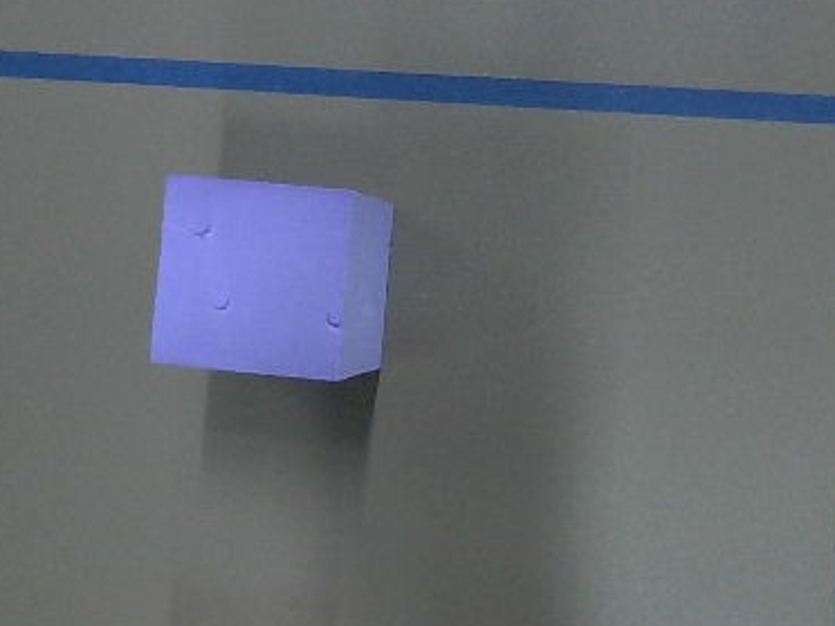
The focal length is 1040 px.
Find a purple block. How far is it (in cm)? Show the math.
Position in the image: (272, 268)
Edge pixels: (264, 374), (281, 184)
Apparent size = √((281 - 264)² + (374 - 184)²) = 191 px
Physical size ≈ 6.0 cm
Distance = focal length · physical size / apparent size = 1040 · 6.0 / 191 = 32.7 cm
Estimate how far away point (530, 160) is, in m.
0.38
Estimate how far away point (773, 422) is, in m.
0.37
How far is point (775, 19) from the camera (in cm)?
36.8
